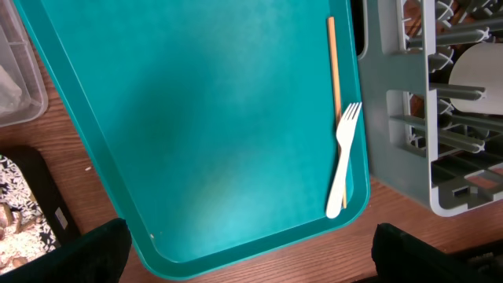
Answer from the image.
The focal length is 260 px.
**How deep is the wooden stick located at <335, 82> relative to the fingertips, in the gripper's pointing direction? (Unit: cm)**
Looks like 22.4 cm.

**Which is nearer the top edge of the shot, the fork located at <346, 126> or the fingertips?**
The fork located at <346, 126> is closer to the top edge than the fingertips.

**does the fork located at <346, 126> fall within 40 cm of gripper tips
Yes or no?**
yes

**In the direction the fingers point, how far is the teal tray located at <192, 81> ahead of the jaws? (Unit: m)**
I'd say 0.201 m.

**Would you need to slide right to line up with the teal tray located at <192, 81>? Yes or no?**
no

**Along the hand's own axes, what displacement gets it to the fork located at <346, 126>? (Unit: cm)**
It's 11.1 cm right, 4.4 cm down and 20.6 cm forward in the gripper's frame.

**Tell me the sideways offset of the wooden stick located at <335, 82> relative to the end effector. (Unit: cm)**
9.7 cm right.

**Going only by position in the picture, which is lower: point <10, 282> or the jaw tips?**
Point <10, 282> is lower in the picture.

